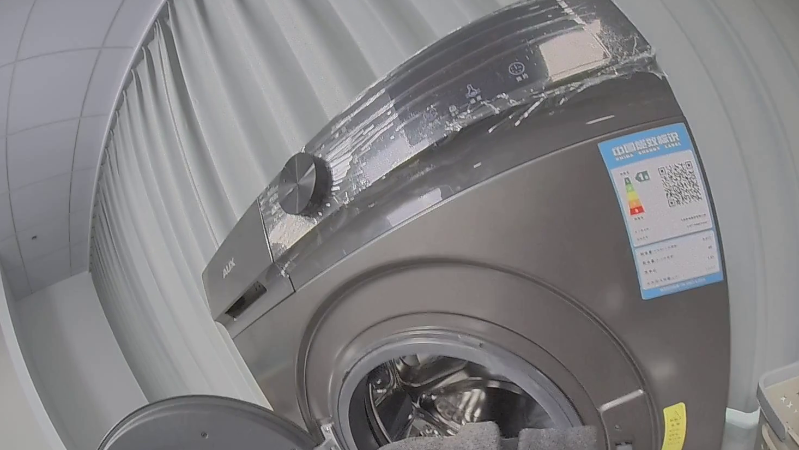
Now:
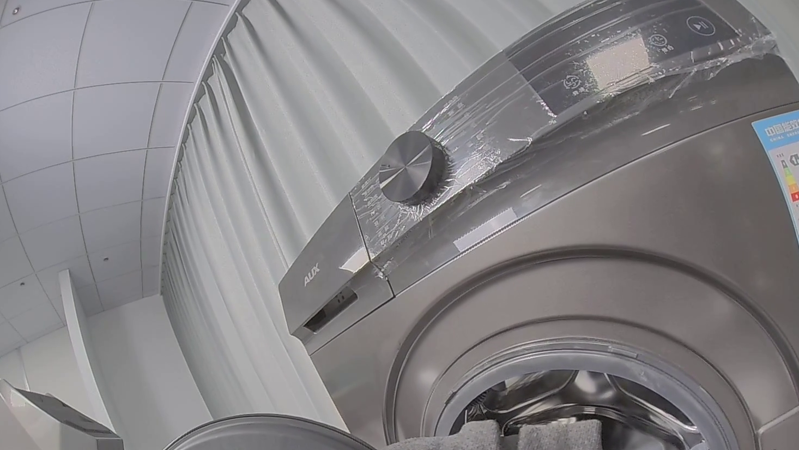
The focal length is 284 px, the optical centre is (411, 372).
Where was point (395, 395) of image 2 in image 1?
[305, 375]
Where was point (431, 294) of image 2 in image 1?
[324, 290]
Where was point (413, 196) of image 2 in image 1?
[304, 209]
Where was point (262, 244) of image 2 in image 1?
[194, 221]
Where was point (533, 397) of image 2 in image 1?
[441, 372]
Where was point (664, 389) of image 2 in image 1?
[508, 373]
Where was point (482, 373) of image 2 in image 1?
[366, 356]
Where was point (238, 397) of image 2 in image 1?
[174, 379]
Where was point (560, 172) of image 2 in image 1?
[417, 194]
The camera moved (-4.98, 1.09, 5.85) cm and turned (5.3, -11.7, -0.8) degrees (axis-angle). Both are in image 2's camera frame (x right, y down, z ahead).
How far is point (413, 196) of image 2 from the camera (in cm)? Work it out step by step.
In image 1: (304, 209)
Lens distortion: too large to triangulate
Depth by eye: about 20.3 cm
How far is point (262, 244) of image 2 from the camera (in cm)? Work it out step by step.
In image 1: (194, 221)
Lens distortion: too large to triangulate
Depth by eye: about 121.4 cm
